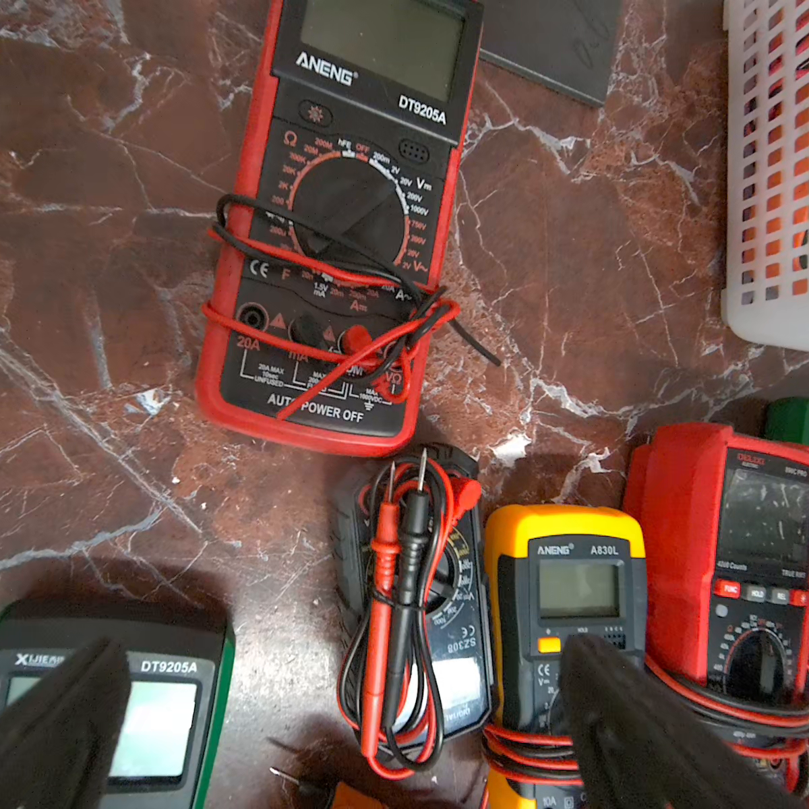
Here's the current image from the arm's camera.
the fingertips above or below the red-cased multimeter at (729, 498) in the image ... below
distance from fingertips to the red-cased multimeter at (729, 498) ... 8 inches
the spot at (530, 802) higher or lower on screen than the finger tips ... lower
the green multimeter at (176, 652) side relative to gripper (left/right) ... left
